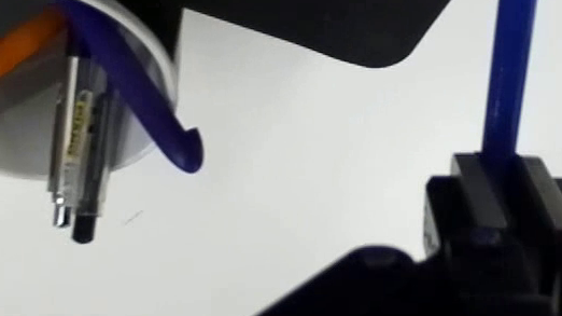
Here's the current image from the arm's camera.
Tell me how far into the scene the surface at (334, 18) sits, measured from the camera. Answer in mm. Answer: 345 mm.
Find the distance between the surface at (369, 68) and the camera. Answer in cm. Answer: 37.3 cm.
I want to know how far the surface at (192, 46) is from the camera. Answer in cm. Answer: 35.8 cm.
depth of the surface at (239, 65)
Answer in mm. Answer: 368 mm.
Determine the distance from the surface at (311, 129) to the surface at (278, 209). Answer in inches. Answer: 3.0 in.
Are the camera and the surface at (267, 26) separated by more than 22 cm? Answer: Yes.
